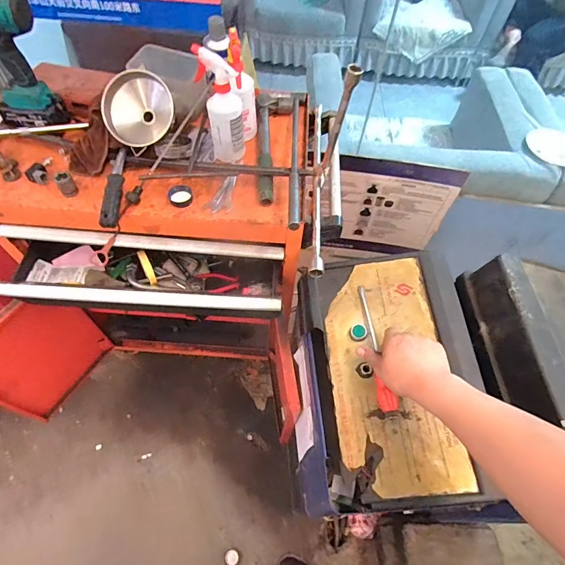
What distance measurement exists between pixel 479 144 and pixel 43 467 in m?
2.076

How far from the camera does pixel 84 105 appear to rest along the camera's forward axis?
852mm

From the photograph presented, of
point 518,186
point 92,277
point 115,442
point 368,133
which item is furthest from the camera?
point 368,133

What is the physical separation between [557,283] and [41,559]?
1657mm

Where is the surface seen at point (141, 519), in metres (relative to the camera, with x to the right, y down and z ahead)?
(-0.476, 0.801, 1.267)

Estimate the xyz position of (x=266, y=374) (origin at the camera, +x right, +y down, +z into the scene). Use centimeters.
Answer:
(-6.4, 36.1, 146.8)

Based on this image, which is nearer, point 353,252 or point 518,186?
point 518,186

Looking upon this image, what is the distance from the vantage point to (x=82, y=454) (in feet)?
4.420

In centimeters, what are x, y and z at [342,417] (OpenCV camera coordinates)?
(10.2, 23.0, 64.1)

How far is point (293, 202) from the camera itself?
66.4cm

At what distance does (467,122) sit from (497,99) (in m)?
0.225

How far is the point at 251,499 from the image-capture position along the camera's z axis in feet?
4.247

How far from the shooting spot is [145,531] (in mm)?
1252

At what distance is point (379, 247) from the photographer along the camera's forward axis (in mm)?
1427

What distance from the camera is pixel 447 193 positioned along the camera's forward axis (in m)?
1.180

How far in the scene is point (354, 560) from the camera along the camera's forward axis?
1.214 m

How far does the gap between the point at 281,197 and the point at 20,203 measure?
1.682ft

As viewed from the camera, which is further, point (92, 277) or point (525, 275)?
point (92, 277)

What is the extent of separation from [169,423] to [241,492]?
35.9 centimetres

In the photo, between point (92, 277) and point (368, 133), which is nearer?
point (92, 277)

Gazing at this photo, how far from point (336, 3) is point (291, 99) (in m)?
2.012

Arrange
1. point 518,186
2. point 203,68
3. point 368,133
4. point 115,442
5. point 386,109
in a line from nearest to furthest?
1. point 203,68
2. point 518,186
3. point 115,442
4. point 368,133
5. point 386,109

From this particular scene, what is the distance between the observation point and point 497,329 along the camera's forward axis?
69.7cm
